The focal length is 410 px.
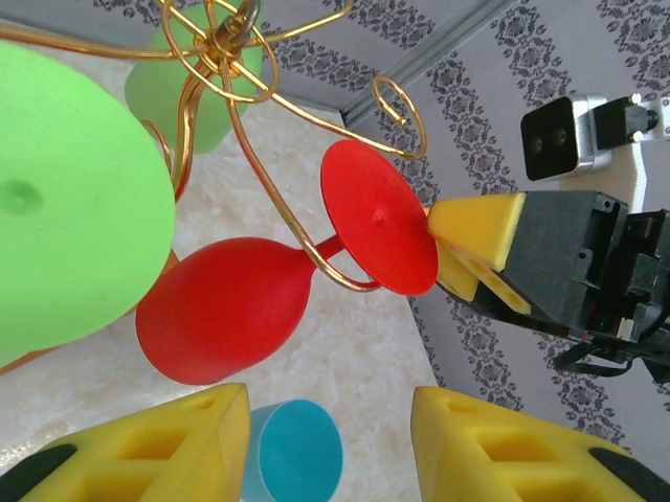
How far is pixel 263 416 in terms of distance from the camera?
0.313 metres

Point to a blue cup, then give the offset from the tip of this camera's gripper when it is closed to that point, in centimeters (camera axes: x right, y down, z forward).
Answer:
[293, 451], offset (-3.0, 13.4, 25.6)

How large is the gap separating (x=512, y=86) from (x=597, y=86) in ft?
0.411

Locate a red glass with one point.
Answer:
(220, 309)

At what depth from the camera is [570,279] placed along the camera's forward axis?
0.568 ft

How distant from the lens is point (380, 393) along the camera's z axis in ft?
2.091

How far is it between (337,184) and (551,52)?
658 mm

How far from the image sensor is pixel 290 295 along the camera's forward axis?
0.713 feet

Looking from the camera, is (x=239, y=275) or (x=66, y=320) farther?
(x=239, y=275)

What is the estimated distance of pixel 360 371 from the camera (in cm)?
62.5

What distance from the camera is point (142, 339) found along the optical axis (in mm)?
243

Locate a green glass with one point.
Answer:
(73,209)

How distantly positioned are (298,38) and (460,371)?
0.659 meters

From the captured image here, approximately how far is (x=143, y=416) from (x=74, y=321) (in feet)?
0.125

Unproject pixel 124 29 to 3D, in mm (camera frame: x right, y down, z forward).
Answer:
(-265, -292, 529)

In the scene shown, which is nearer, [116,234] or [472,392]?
[116,234]

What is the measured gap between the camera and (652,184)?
0.571 m

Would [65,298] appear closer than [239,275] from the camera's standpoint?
Yes

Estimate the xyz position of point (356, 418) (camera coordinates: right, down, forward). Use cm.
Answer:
(4.1, 23.5, 58.7)

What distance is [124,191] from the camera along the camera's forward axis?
0.370 feet
